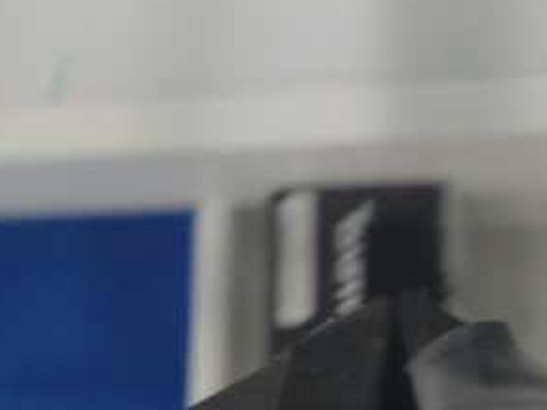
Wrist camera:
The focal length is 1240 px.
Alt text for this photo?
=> Blurry close-up of blue and black rectangles on a pale surface
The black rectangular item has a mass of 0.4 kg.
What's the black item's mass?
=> 0.4 kg
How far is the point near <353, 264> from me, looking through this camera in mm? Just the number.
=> 313
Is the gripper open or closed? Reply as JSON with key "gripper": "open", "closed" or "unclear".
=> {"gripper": "unclear"}
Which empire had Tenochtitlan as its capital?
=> Tenochtitlan was the capital of the Aztec Empire.
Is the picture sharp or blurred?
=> The picture is blurred.
